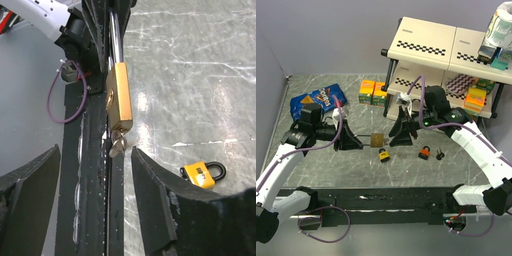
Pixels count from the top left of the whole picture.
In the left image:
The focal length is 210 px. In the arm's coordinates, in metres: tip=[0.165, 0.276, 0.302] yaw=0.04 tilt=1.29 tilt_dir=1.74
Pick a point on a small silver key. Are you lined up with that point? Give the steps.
Small silver key: at (117, 144)
Where the gripper would land if it went straight down: (164, 190)
Error right in the picture ≈ 0.011 m, after correcting for the viewing angle (in raw pixels, the point is left of the landing spot)
Error up in the picture ≈ 0.010 m
Picture right, in the arm's axes = (cos(yaw), sin(yaw)) = (cos(0.04), sin(0.04)) = (0.999, 0.040)
Picture up, in the arm's axes = (-sin(yaw), cos(yaw)) = (-0.040, 0.999)
Move = error right × picture right + error up × picture up = 0.011 × (0.999, 0.040) + 0.010 × (-0.040, 0.999) = (0.011, 0.010) m
Goal = tip + move = (0.165, 0.276) + (0.011, 0.010) = (0.176, 0.286) m
Length of the move = √(0.011² + 0.010²) = 0.015 m
Lined up (within 0.02 m)? 0.015 < 0.02, so yes
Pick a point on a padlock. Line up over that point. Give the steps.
Padlock: at (119, 98)
Where the gripper would land if it went straight down: (164, 190)
Error right in the picture ≈ 0.022 m, after correcting for the viewing angle (in raw pixels, the point is left of the landing spot)
Error up in the picture ≈ 0.036 m
Picture right, in the arm's axes = (cos(yaw), sin(yaw)) = (cos(0.04), sin(0.04)) = (0.999, 0.040)
Picture up, in the arm's axes = (-sin(yaw), cos(yaw)) = (-0.040, 0.999)
Move = error right × picture right + error up × picture up = 0.022 × (0.999, 0.040) + 0.036 × (-0.040, 0.999) = (0.021, 0.037) m
Goal = tip + move = (0.165, 0.276) + (0.021, 0.037) = (0.186, 0.313) m
Length of the move = √(0.021² + 0.037²) = 0.043 m
Lined up to begin with (within 0.02 m)? 0.043 ≥ 0.02, so no
